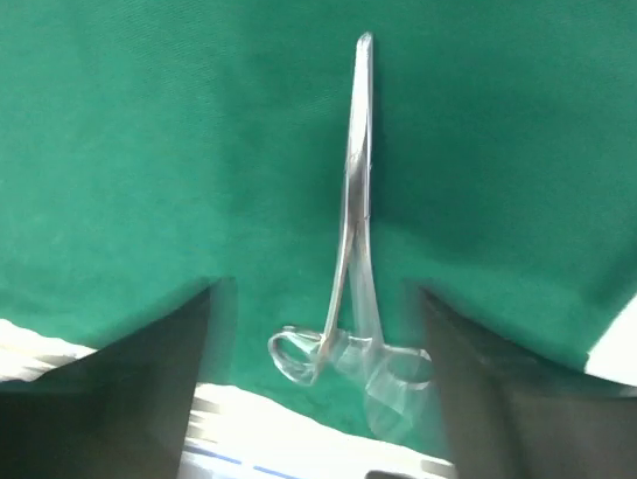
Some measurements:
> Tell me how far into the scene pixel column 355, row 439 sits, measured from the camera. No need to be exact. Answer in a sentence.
It's 279 millimetres away.
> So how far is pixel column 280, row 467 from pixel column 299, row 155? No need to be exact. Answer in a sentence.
It's about 267 millimetres.
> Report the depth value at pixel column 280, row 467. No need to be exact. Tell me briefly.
333 millimetres from the camera.
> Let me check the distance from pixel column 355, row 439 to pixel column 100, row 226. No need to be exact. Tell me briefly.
Estimated: 191 millimetres.
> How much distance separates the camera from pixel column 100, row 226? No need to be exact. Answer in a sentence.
I'd estimate 197 millimetres.
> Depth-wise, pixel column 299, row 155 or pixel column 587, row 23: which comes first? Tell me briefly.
pixel column 587, row 23
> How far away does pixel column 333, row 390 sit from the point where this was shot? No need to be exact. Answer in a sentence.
The camera is 233 millimetres from pixel column 333, row 390.
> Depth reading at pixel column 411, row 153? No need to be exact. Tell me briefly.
Roughly 136 millimetres.
